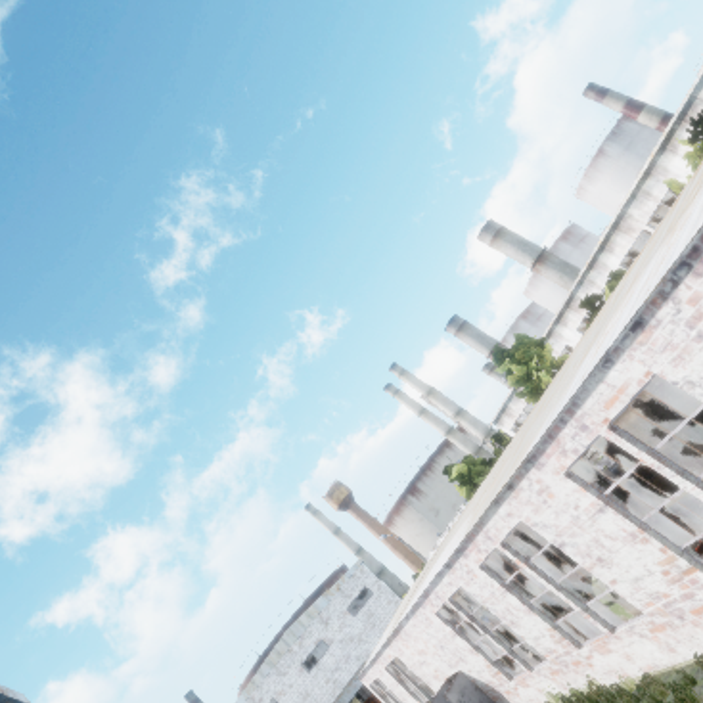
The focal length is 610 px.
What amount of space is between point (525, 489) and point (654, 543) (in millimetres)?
2621

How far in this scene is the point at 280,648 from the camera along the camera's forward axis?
55.1m

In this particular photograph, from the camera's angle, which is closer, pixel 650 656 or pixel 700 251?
pixel 700 251

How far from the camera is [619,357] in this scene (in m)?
10.3

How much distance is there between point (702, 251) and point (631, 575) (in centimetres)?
808

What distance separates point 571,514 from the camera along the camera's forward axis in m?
13.7

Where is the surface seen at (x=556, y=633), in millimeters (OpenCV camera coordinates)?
(5416, 7645, 17473)

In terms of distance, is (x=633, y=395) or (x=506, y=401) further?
(x=506, y=401)

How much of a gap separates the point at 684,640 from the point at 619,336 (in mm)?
7930

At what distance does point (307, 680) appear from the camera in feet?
178

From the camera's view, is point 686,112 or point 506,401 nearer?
point 686,112

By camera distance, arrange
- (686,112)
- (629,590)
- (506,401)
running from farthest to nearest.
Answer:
(506,401)
(686,112)
(629,590)

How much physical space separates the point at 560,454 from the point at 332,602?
50892 mm

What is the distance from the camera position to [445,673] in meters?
26.0

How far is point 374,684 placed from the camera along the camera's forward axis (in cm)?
3795

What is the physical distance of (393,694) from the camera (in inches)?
1403

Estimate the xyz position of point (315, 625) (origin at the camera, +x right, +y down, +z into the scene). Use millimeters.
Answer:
(-3720, 25363, 56945)

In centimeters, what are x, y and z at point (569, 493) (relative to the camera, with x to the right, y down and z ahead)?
(440, 293, 1332)

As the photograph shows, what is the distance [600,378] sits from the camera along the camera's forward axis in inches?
428

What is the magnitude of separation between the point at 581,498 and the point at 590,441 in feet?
6.05

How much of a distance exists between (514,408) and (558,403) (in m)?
56.3

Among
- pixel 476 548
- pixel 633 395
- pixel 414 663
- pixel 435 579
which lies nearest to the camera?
pixel 633 395

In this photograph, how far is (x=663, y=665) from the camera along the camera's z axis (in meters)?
15.0
